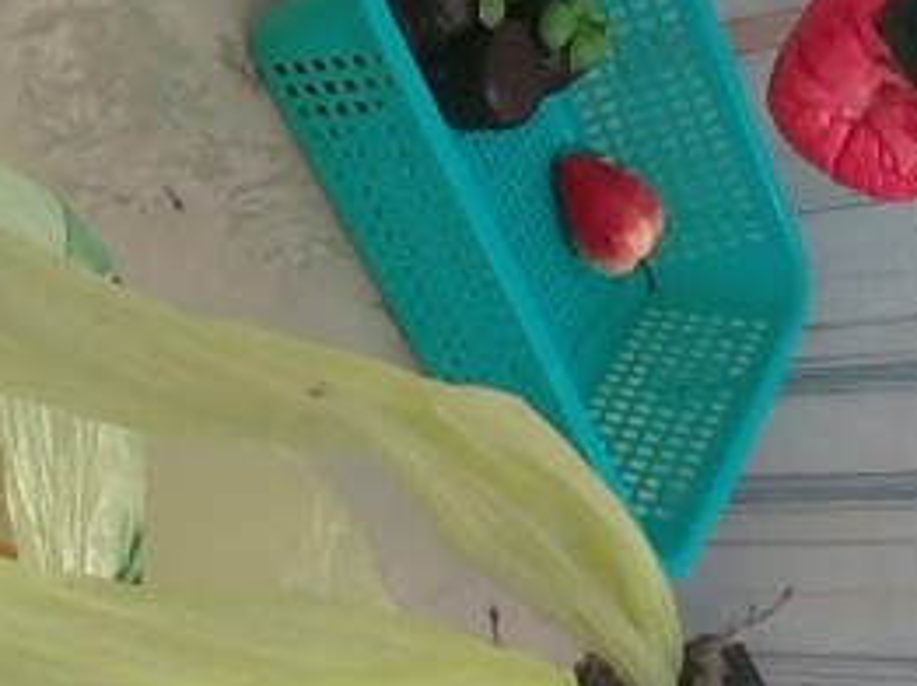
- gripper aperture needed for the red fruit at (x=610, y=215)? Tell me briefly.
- Edge to edge, the red fruit at (x=610, y=215) spans 68 mm.
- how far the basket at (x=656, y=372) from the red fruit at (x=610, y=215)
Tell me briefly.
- As the crow flies, the basket at (x=656, y=372) to the red fruit at (x=610, y=215) is 98 mm.
